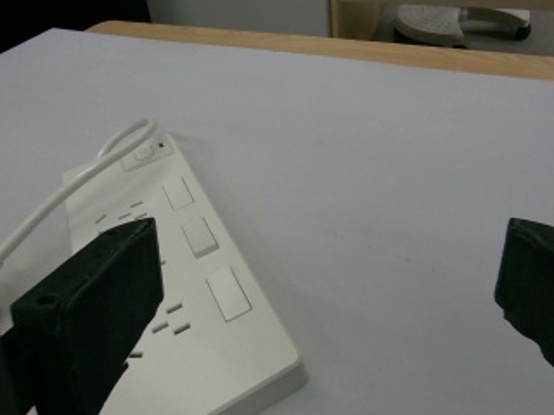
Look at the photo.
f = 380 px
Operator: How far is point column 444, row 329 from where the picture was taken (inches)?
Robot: 7.2 inches
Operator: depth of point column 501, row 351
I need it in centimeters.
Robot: 17.2 centimeters
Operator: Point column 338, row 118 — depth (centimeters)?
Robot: 32.6 centimeters
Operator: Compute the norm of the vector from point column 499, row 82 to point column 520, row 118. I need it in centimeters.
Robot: 6.0 centimeters
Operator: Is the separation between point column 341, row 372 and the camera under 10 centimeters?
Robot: no
